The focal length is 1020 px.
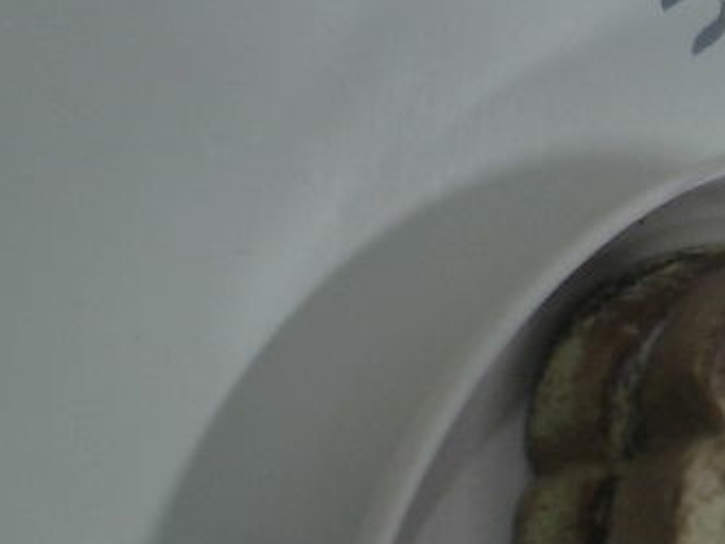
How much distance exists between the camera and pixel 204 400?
0.161 metres

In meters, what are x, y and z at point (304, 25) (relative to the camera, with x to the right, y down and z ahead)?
(-0.009, -0.040, 0.165)

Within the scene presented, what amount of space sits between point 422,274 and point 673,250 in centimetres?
5.1

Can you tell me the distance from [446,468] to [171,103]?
7.8 centimetres

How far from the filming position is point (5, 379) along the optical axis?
0.474ft

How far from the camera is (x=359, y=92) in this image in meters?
0.171

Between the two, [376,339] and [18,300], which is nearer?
[18,300]

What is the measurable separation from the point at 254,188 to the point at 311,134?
1.4 centimetres

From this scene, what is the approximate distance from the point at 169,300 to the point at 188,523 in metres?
0.036

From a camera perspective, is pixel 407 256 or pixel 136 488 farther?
pixel 407 256

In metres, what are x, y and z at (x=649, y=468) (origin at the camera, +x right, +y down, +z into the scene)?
(0.044, 0.031, 0.166)

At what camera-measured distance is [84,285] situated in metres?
0.150

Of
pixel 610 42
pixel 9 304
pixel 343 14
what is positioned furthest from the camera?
pixel 610 42

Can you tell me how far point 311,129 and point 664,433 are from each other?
0.074 meters

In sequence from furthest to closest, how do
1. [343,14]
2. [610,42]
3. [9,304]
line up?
[610,42], [343,14], [9,304]

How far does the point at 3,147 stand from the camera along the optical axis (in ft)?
0.467

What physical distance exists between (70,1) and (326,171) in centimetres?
5.0

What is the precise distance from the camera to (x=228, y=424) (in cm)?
16.3

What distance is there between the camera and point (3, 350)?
14.4cm

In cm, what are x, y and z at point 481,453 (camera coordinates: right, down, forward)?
(2.1, 3.2, 18.2)

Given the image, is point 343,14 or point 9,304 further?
point 343,14

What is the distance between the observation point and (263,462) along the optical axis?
16.7 centimetres

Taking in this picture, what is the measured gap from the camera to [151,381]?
156 mm
